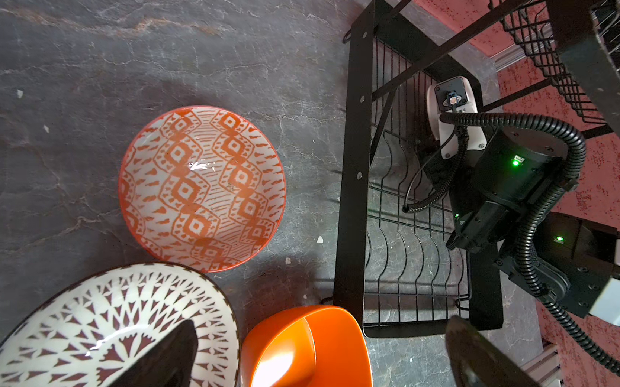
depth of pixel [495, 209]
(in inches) approx. 10 in
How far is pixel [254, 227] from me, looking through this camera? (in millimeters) approx. 229 mm
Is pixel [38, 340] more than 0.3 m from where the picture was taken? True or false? false
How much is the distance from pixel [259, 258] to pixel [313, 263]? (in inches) approx. 3 in
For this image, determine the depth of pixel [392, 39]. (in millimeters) approx. 402 mm
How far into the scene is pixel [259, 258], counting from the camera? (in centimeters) approx. 27 cm
